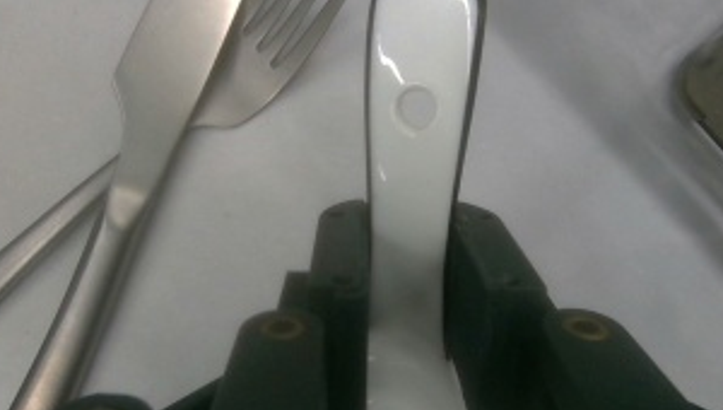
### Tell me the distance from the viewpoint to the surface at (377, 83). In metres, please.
0.084 metres.

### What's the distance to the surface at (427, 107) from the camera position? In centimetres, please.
8.4 centimetres.

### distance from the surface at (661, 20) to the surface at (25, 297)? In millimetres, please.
185 millimetres.

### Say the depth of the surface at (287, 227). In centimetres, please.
13.9 centimetres.

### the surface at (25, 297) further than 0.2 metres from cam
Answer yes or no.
No.

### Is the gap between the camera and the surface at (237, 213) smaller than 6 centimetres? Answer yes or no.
No.

